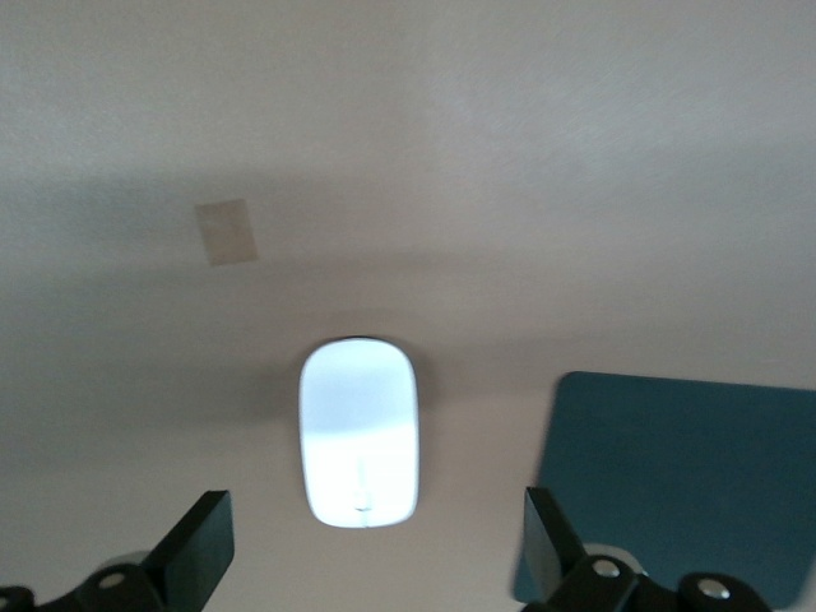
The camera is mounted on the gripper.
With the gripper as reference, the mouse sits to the left.
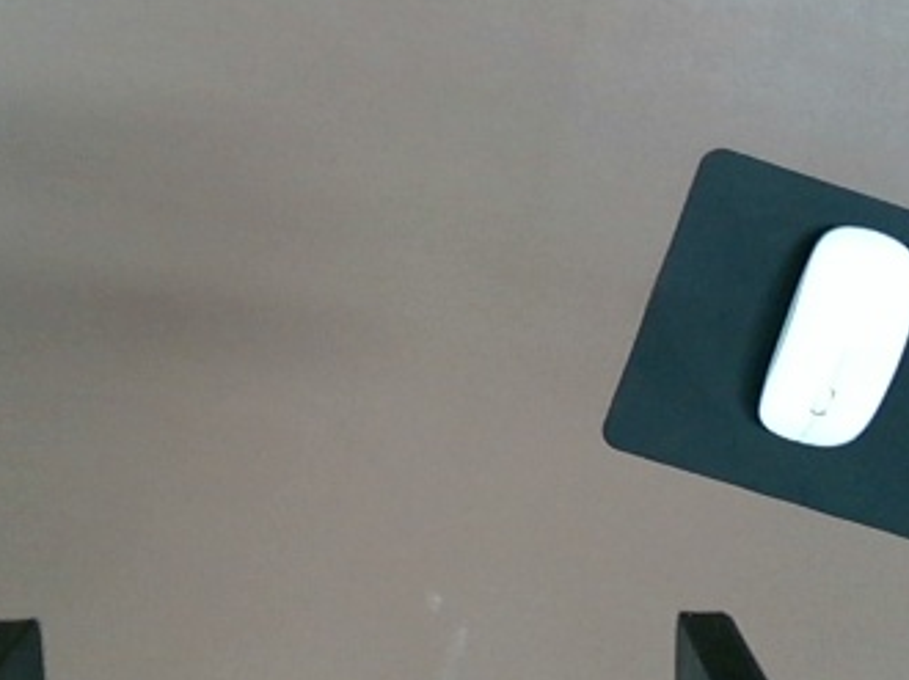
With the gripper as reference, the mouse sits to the right.
